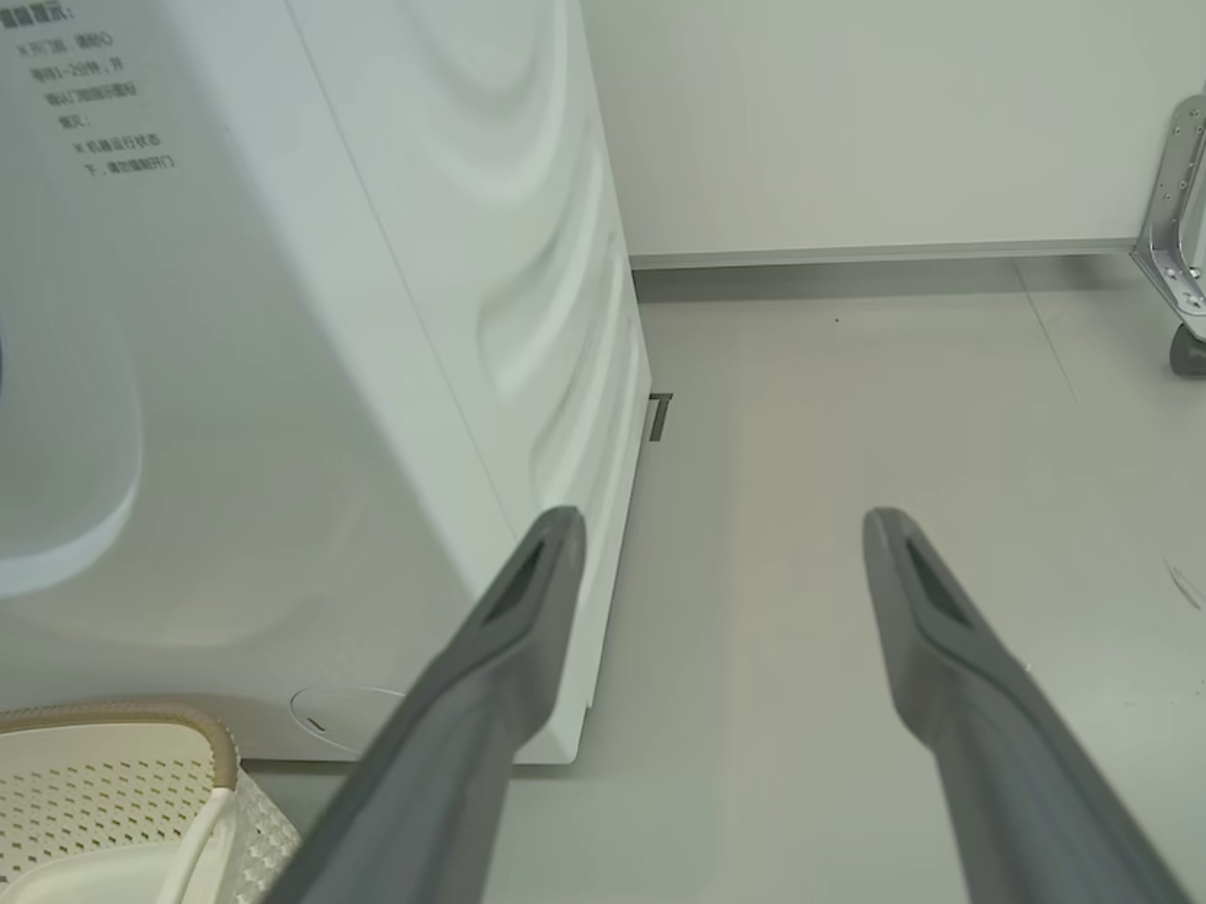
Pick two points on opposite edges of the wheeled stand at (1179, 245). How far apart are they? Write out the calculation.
True span ≈ 25.1 cm
Endpoints: (1167, 133), (1193, 376)
Span in the image = √((1193 - 1167)² + (376 - 133)²) = 244 px
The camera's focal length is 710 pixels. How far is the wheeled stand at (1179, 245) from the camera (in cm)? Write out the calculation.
Distance = focal length · true span / span in the image = 710 · 25.1 / 244 = 73.0 cm
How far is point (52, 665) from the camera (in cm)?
41.7
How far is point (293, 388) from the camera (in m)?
0.257
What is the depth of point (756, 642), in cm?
56.7
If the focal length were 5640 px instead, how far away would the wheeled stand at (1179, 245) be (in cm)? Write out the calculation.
Distance = focal length · true span / span in the image = 5640 · 25.1 / 244 = 580.2 cm
